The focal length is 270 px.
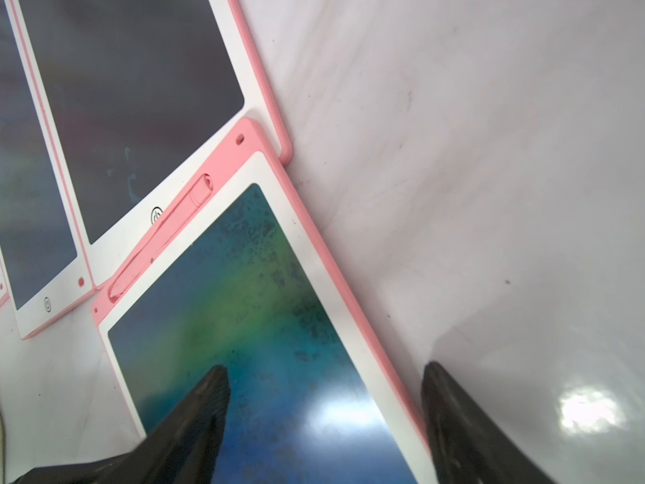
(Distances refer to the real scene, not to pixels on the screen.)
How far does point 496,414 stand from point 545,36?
0.104m

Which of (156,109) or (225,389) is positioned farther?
(156,109)

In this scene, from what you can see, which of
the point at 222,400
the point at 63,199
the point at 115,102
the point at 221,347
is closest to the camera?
the point at 222,400

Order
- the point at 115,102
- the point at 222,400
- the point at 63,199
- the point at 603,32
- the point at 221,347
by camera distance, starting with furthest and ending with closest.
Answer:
the point at 63,199, the point at 115,102, the point at 221,347, the point at 222,400, the point at 603,32

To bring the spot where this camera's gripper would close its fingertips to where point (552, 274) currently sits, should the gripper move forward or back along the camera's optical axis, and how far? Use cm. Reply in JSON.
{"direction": "back", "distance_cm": 2.0}

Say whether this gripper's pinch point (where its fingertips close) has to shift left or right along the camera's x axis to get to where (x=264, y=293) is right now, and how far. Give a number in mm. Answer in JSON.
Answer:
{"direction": "left", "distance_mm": 27}

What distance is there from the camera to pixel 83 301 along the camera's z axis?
216mm

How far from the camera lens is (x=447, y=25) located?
8.1cm

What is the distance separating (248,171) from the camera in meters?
0.114

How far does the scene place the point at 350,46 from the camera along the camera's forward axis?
9.4 cm

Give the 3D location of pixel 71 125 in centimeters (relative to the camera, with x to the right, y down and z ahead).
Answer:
(-17.6, -7.6, 18.7)

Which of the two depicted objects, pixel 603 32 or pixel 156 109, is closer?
pixel 603 32

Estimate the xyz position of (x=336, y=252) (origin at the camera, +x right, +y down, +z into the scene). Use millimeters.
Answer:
(5, 3, 106)

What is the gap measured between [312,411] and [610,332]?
0.101m

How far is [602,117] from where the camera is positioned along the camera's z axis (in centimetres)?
6.8

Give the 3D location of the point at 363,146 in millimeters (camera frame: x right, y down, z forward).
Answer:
(14, -32, 96)

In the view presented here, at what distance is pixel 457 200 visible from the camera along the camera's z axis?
8.5cm

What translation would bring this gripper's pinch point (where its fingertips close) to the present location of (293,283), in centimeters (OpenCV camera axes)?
(-1.3, -3.2, 1.4)

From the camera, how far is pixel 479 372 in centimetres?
8.8

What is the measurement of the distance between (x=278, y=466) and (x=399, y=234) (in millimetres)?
113

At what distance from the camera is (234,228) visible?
12.2cm

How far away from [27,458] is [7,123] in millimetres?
352

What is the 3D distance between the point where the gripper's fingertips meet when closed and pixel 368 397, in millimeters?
18

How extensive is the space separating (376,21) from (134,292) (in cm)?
18.2

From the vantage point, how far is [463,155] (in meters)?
0.083

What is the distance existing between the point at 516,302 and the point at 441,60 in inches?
2.87

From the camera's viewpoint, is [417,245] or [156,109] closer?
[417,245]
